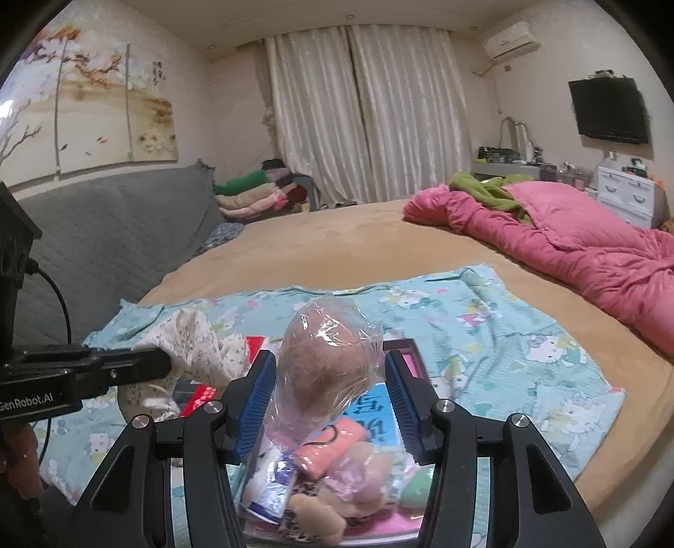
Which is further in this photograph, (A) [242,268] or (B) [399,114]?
(B) [399,114]

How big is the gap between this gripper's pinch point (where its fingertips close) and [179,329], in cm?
9.5

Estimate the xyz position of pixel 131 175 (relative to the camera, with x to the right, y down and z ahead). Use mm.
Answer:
(-1111, -628, 1019)

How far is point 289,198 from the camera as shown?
2.137 metres

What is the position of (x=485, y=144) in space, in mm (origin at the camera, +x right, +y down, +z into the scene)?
(1933, -1818, 2503)

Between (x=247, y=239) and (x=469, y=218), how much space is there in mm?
1130

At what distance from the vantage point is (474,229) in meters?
0.828

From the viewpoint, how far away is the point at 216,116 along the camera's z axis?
2.339 metres

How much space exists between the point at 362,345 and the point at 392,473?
0.627ft

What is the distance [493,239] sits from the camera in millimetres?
738

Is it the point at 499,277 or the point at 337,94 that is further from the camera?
the point at 337,94

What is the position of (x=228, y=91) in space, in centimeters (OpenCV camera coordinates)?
(-121.6, -231.1, 222.6)

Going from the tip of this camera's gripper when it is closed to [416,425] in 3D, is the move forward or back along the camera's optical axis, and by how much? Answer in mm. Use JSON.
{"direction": "back", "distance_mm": 57}

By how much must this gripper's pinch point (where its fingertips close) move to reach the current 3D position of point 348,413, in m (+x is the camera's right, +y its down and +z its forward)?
(0.021, 0.134, 0.198)

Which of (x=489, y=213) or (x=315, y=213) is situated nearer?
(x=489, y=213)

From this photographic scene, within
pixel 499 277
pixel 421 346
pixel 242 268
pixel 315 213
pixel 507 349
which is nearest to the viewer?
pixel 507 349

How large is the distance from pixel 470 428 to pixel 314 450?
235 mm

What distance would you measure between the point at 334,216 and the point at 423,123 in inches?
78.19

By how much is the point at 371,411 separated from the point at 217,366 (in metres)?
0.254

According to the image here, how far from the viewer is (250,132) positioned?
2.486m

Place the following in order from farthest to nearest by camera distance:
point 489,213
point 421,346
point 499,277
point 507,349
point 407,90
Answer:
point 407,90 > point 489,213 > point 499,277 > point 421,346 > point 507,349

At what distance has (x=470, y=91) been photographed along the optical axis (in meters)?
2.180

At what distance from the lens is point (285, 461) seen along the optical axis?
0.239 meters

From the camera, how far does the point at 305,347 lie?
0.353 ft

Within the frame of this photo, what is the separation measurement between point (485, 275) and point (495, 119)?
3239 mm

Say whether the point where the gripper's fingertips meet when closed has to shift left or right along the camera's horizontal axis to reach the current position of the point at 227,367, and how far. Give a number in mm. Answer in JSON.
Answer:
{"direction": "left", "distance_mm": 64}

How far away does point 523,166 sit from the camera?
76.90 inches
